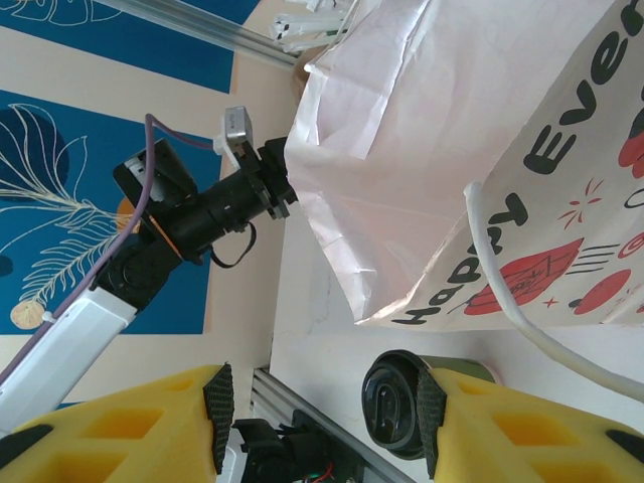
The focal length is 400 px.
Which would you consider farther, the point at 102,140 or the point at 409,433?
the point at 102,140

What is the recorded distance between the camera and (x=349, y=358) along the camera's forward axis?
59.0 centimetres

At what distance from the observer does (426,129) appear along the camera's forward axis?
24.9 cm

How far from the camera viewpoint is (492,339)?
39.1 centimetres

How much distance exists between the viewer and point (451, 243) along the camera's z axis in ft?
0.398

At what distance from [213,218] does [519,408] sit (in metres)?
0.388

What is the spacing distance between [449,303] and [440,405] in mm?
79

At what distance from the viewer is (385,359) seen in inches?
13.83

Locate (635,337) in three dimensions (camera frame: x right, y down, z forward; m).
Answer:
(0.233, 0.071, 0.289)

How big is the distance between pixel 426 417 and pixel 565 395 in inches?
12.30

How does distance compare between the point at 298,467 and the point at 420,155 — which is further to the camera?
the point at 298,467

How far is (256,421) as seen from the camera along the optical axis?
0.577 meters

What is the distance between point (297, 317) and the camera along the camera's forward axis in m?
0.750

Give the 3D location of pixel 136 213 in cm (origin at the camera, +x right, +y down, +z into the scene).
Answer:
(-18.6, -2.8, 39.8)

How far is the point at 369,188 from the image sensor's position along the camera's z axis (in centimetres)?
24.8

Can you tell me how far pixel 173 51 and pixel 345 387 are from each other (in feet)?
2.381

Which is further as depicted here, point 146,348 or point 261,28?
point 261,28
